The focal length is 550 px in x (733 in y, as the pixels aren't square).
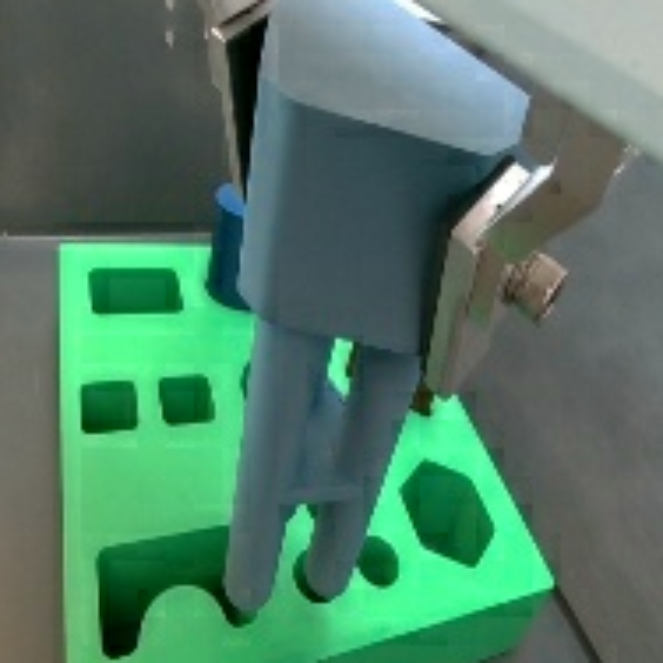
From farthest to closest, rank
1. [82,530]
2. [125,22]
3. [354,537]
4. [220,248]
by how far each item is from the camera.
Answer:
1. [125,22]
2. [220,248]
3. [82,530]
4. [354,537]

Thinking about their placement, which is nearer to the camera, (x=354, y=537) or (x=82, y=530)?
(x=354, y=537)

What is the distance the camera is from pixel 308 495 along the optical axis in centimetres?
17.5

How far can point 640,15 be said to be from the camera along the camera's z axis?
0.212ft

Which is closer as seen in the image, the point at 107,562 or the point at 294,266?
the point at 294,266

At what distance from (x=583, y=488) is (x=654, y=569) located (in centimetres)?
5.2

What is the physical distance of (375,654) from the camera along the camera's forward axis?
24.2 cm

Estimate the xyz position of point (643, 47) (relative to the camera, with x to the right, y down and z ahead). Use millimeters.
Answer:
(36, -25, 65)

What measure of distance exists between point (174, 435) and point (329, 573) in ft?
0.360

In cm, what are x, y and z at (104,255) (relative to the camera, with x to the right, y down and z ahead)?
(-14.4, -3.6, 34.8)

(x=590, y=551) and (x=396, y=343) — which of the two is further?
(x=590, y=551)

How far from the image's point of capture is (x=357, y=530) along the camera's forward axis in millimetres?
194

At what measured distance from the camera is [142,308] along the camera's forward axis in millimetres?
363

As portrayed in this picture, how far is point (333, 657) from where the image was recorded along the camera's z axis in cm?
22.8

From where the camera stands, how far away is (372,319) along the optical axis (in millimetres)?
137

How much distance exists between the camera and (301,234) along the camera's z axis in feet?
0.417

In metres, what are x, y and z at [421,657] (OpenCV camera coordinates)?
(0.044, 0.119, 0.263)

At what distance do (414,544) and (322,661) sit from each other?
0.228ft

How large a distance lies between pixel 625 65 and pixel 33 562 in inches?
11.63

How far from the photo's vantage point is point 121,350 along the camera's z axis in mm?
301

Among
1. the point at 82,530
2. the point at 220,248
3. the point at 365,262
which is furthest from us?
the point at 220,248

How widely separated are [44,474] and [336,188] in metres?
0.254
